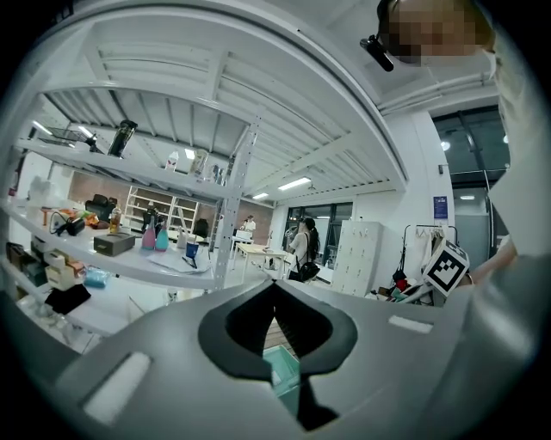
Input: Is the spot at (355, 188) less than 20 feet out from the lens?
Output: yes
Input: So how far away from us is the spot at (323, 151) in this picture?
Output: around 6.9 feet
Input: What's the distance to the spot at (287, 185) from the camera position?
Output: around 11.0 feet
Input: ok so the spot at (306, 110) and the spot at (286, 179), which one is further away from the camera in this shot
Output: the spot at (286, 179)
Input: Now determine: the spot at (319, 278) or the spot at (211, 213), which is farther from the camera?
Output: the spot at (211, 213)
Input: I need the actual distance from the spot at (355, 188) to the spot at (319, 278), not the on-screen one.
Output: around 9.8 feet
